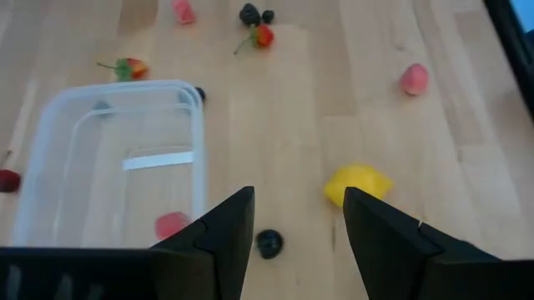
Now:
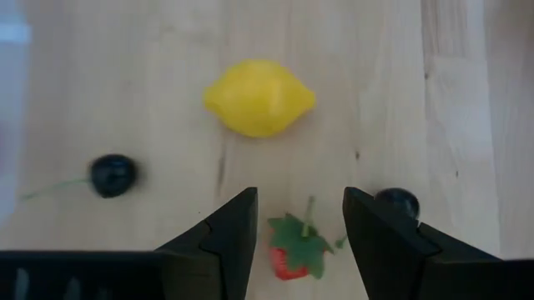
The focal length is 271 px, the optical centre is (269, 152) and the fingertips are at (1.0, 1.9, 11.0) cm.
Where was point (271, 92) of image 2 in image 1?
[367, 182]
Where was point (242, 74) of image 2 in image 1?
[348, 174]
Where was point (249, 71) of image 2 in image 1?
[351, 172]
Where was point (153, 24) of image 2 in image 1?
[277, 142]
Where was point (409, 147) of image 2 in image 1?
[458, 210]
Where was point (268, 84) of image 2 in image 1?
[364, 178]
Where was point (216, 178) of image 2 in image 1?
[331, 241]
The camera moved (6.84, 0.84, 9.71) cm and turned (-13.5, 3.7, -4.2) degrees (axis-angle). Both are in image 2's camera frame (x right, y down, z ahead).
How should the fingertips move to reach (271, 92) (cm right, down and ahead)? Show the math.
Same point in image 1: (367, 182)
Lens distortion: small
Without the rotation = (367, 182) rotated by (13.5, -3.7, 4.2) degrees = (347, 124)
Parallax in x = 347 - 271 = 76 px
Pixels from centre = 347 - 269 = 78 px
Depth = (focal length × move right - pixels from centre × move ahead) / parallax = (271 × 6.84 - 78 × 9.71) / 76 = (1853.64 - 757.38) / 76 = 1096.26 / 76 = 14.4 cm
Right of the camera = (x - centre x) × depth / focal length = (271 - 269) × 14.4 / 271 = 0.1 cm
Down from the camera = (y - centre y) × depth / focal length = (92 - 152) × 14.4 / 271 = -3.2 cm
Offset = (right, down, depth) - fingertips = (0.1, -3.2, 14.4) - (1.0, 1.9, 11.0) = (-0.9, -5.1, 3.4) cm
Is that point where the fingertips would close? no
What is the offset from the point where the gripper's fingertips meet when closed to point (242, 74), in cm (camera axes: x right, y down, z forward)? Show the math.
Same point in image 1: (348, 174)
Lens distortion: small
Without the rotation = (348, 174) rotated by (13.5, -3.7, 4.2) degrees = (330, 115)
Parallax in x = 330 - 242 = 88 px
Pixels from centre = 330 - 269 = 61 px
Depth = (focal length × move right - pixels from centre × move ahead) / parallax = (271 × 6.84 - 61 × 9.71) / 88 = (1853.64 - 592.31) / 88 = 1261.33 / 88 = 14.3 cm
Right of the camera = (x - centre x) × depth / focal length = (242 - 269) × 14.3 / 271 = -1.4 cm
Down from the camera = (y - centre y) × depth / focal length = (74 - 152) × 14.3 / 271 = -4.1 cm
Offset = (right, down, depth) - fingertips = (-1.4, -4.1, 14.3) - (1.0, 1.9, 11.0) = (-2.4, -6.0, 3.3) cm
Is that point where the fingertips would close? no
